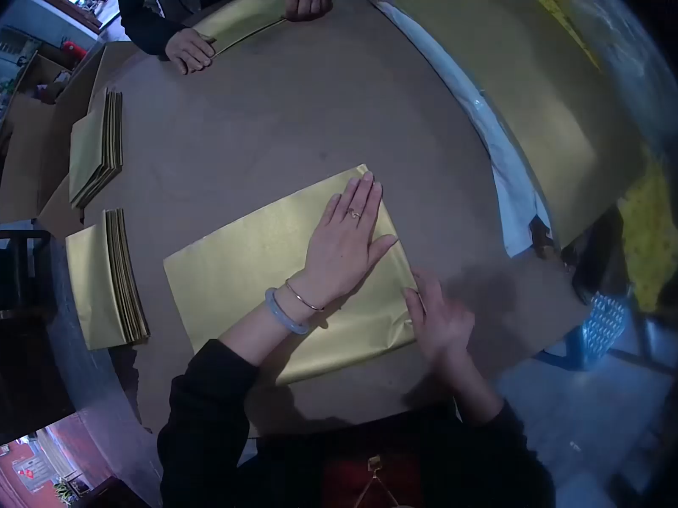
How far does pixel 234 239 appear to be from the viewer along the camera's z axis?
347mm

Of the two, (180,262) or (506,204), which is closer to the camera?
(506,204)

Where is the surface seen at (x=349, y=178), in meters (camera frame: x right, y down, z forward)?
(0.015, -0.102, 0.339)

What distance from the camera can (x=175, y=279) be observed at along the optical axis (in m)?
0.35

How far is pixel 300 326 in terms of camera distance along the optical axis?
29.0cm

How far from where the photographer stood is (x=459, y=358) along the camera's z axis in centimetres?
27.5

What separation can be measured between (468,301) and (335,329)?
190 millimetres

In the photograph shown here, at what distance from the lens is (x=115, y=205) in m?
0.37

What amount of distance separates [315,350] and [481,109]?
16.07 inches

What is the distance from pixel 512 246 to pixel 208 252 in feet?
1.46

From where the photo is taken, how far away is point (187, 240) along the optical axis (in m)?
0.36

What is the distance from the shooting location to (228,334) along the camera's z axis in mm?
262

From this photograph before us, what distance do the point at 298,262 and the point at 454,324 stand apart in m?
0.21

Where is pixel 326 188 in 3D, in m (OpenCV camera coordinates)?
(-0.016, -0.089, 0.342)

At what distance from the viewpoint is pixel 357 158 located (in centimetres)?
34.0

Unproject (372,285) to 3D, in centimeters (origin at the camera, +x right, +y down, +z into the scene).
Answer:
(4.4, 4.1, 33.8)

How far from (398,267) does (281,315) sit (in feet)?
0.53

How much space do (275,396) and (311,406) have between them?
5.6 centimetres

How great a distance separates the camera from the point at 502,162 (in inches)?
11.55
